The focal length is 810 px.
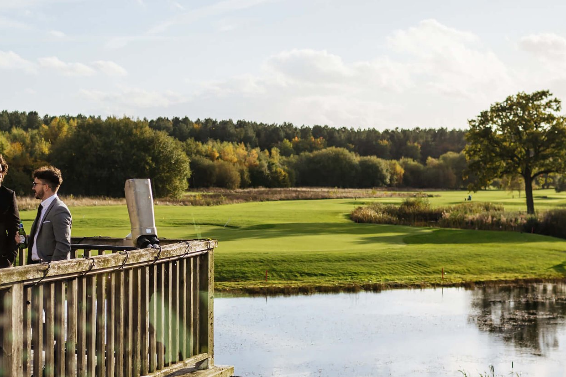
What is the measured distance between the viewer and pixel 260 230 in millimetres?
62807

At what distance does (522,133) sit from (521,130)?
0.29m

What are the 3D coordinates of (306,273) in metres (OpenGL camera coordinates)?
(1.16, -4.51, -43.13)

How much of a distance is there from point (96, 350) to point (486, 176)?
6850cm

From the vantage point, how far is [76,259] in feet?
21.3

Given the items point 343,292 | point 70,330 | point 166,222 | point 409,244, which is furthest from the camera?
point 166,222

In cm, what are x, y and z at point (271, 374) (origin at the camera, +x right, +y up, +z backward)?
(-36, -543, -2365)

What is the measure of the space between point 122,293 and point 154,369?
115 centimetres

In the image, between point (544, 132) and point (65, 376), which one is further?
point (544, 132)

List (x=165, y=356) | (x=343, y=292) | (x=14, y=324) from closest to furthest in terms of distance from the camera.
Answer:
(x=14, y=324) → (x=165, y=356) → (x=343, y=292)

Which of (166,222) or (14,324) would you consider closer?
(14,324)

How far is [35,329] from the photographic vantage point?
20.0ft

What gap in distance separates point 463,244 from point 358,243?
7.13 m

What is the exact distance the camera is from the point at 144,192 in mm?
8579

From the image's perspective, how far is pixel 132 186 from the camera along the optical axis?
862 centimetres

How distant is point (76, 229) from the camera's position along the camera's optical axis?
5632cm

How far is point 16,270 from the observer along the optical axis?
5.70 m

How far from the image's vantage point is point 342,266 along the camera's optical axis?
45118mm

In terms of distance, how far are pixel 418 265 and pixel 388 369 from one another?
75.3 feet

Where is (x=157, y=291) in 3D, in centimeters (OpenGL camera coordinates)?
(-127, -105, -811)

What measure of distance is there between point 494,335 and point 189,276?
2354cm

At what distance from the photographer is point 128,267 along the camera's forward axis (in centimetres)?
740
